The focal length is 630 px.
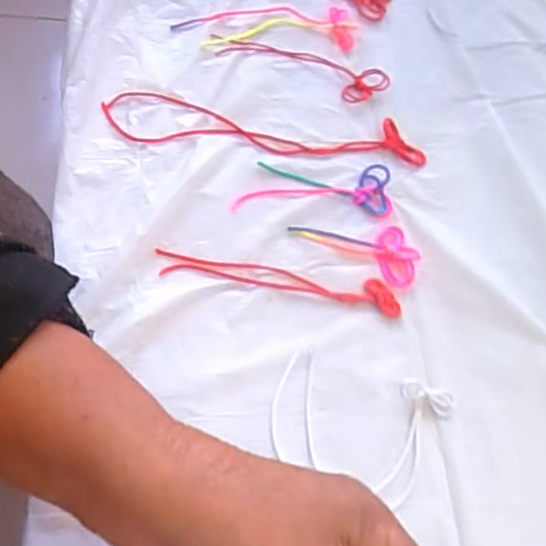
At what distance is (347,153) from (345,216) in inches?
2.01

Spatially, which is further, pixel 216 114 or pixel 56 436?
pixel 216 114

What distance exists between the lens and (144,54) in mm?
453

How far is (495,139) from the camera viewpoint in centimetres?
46.2

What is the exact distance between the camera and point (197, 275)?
38.7cm

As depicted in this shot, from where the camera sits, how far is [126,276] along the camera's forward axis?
1.218ft

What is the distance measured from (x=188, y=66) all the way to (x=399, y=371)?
0.255 m

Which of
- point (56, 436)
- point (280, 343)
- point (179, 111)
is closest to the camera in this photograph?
point (56, 436)

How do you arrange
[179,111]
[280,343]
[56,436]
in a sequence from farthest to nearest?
[179,111], [280,343], [56,436]

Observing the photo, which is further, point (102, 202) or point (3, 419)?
point (102, 202)

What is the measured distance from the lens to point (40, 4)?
3.221ft

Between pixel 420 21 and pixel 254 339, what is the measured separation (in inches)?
11.62

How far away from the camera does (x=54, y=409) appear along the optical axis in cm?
22.1

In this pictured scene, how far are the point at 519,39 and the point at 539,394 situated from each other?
0.901 ft

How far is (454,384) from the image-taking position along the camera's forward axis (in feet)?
1.258

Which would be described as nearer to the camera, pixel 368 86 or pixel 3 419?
pixel 3 419

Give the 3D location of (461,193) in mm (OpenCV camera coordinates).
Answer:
(124, -55, 442)

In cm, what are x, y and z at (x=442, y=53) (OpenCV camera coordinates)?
(12.5, -16.7, 48.9)

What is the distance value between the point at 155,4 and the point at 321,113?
0.519 feet

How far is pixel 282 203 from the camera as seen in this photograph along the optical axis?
16.41 inches

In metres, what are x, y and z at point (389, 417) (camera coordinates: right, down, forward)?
(0.063, 0.079, 0.372)

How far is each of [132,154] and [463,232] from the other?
0.727 feet

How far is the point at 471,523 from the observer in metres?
0.356
